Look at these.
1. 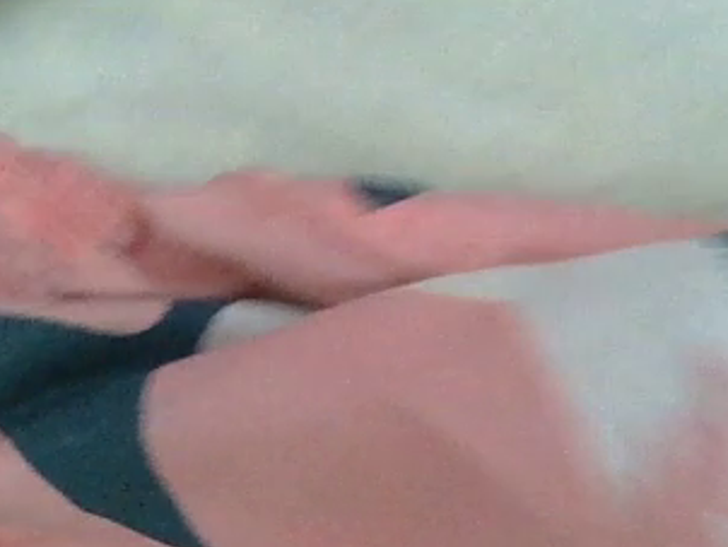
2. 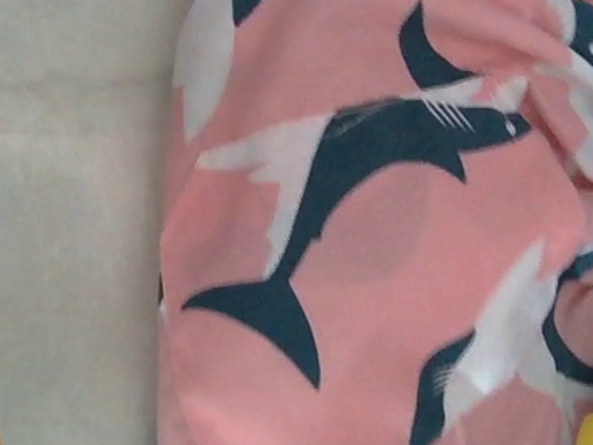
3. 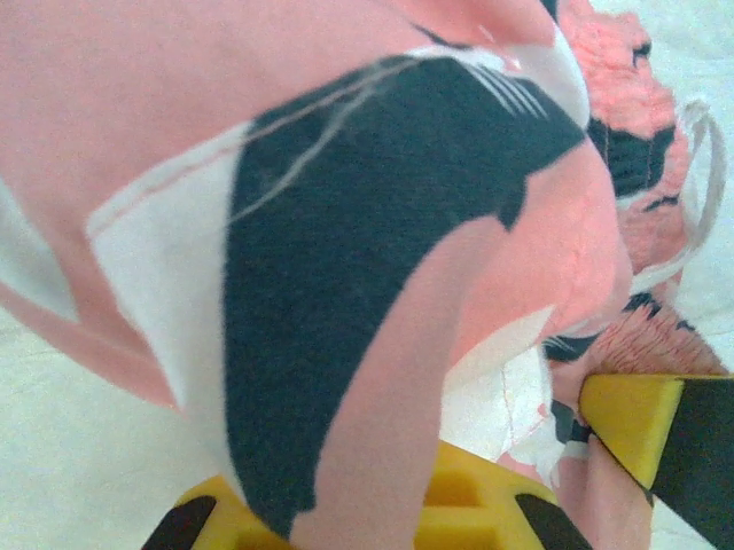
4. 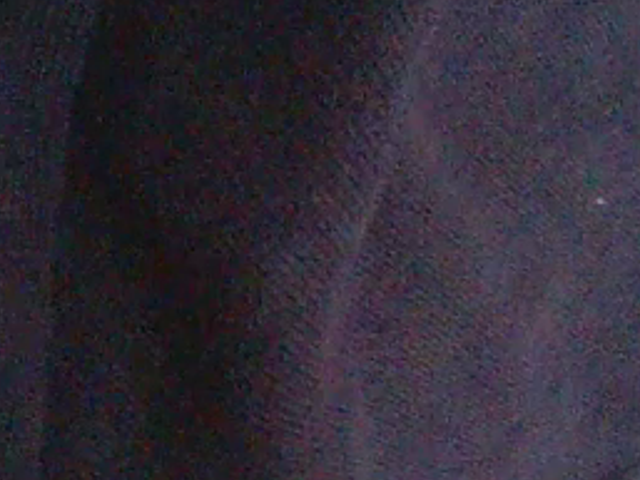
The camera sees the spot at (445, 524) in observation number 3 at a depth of 5.7 centimeters.
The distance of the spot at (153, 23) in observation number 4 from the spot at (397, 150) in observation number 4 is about 2.9 centimeters.
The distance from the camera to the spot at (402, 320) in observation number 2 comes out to 18.4 centimeters.
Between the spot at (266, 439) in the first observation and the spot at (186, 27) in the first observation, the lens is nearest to the spot at (266, 439) in the first observation.
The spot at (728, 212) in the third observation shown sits 25.3 centimeters from the camera.
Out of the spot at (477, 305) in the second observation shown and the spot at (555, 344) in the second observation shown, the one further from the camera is the spot at (555, 344) in the second observation shown.
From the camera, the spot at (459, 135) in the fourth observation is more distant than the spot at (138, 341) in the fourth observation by 2.1 centimeters.
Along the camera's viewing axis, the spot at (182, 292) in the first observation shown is 15.0 centimeters out.
